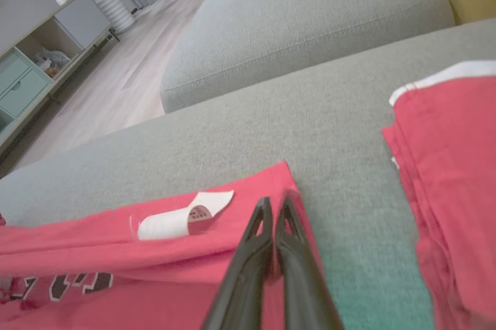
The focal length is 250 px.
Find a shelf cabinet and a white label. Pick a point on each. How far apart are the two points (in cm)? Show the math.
Shelf cabinet: pixel (7, 80), depth: about 154.5 cm
White label: pixel (177, 222), depth: about 16.5 cm
Gap in the image plane: about 185.6 cm
Depth gap = 154.5 - 16.5 = 138.0 cm
Straight-line distance = sqrt(gap in the image plane^2 + depth gap^2) = sqrt(185.6^2 + 138.0^2) = 231.3 cm
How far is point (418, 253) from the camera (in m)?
0.119
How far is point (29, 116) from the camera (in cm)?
167.6
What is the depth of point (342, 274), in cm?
13.0
